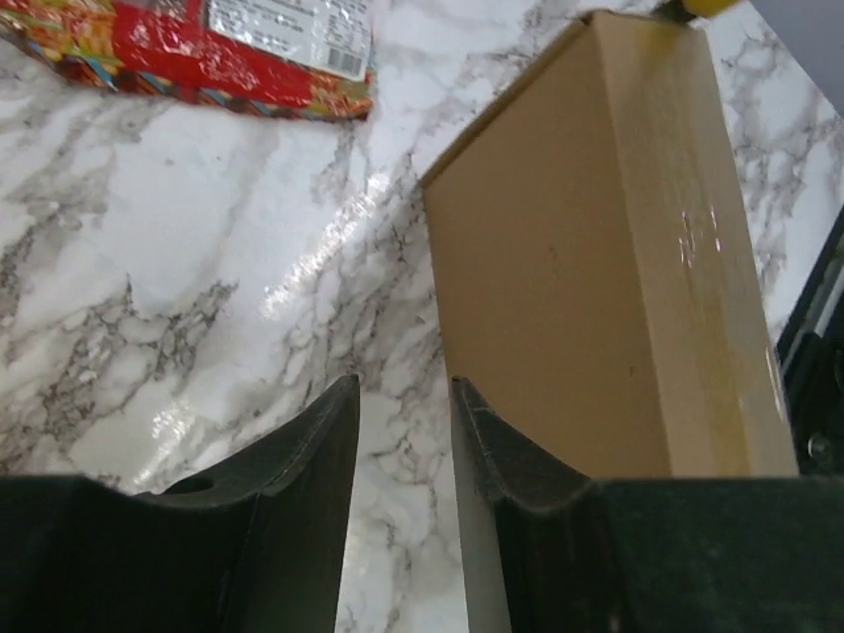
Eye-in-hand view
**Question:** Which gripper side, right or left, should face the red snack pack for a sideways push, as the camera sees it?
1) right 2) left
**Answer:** 2)

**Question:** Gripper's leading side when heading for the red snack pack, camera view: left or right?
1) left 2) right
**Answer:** 1)

